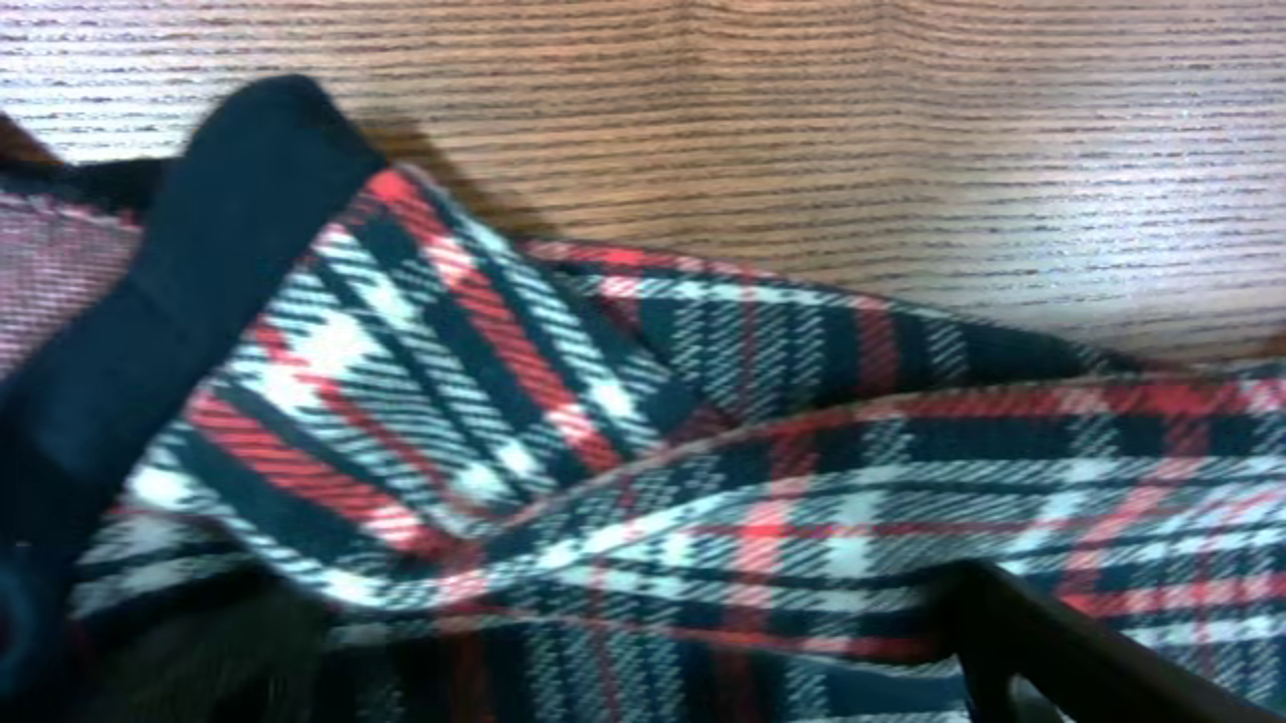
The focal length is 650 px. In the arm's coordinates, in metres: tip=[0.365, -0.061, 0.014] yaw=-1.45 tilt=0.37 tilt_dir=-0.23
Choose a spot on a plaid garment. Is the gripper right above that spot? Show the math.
Plaid garment: at (617, 468)
Going straight down, the gripper lands at: (633, 577)
Gap right in the picture ≈ -0.003 m
Gap up in the picture ≈ 0.018 m
Picture right, in the arm's axes = (cos(yaw), sin(yaw)) = (cos(-1.45), sin(-1.45)) = (0.121, -0.993)
Picture up, in the arm's axes = (-sin(yaw), cos(yaw)) = (0.993, 0.121)
Move = gap right × picture right + gap up × picture up = -0.003 × (0.121, -0.993) + 0.018 × (0.993, 0.121) = (0.018, 0.005) m
New position = tip + move = (0.365, -0.061) + (0.018, 0.005) = (0.383, -0.056) m
Distance to move = √(0.018² + 0.005²) = 0.019 m
Lined up (within 0.02 m)? 0.019 < 0.02, so yes
